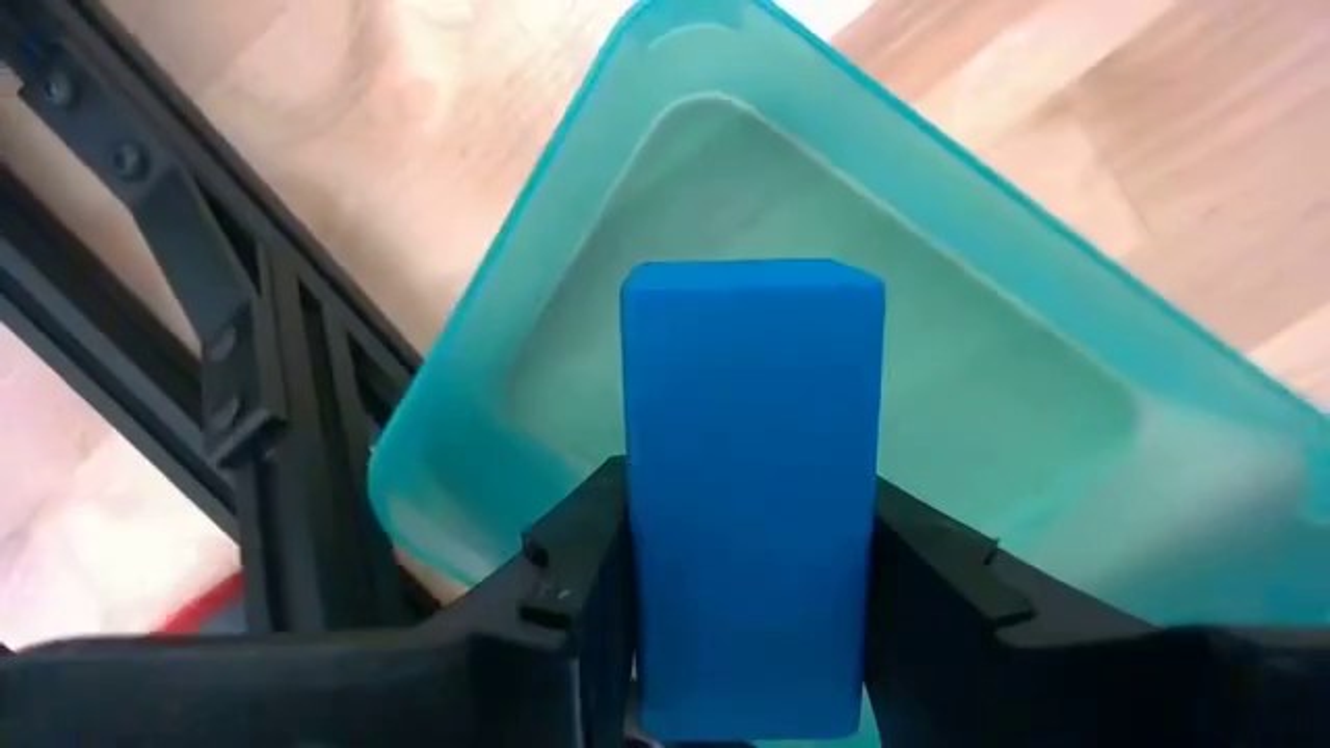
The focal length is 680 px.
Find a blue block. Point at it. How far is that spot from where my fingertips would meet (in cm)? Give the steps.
Where the fingertips would meet: pixel (732, 498), depth: about 11.0 cm
Blue block: pixel (751, 333), depth: about 7.8 cm
Ahead = object depth - fingertip depth = 7.8 - 11.0 = -3.2 cm
Right of the fingertips: about -0.1 cm
Down from the fingertips: about -2.4 cm
Total distance = sqrt(ahead^2 + right^2 + down^2) = sqrt((-3.2)^2 + (-0.1)^2 + (-2.4)^2) = 4.0 cm
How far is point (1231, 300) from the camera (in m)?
0.187
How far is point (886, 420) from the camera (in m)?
0.200
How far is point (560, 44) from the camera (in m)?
0.175
